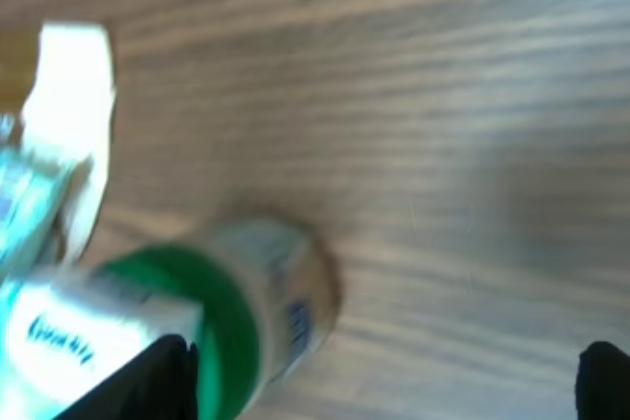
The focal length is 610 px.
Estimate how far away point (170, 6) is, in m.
0.271
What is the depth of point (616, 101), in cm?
21.3
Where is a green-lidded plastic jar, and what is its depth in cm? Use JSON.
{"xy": [248, 269], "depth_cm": 20.5}
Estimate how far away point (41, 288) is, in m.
0.167
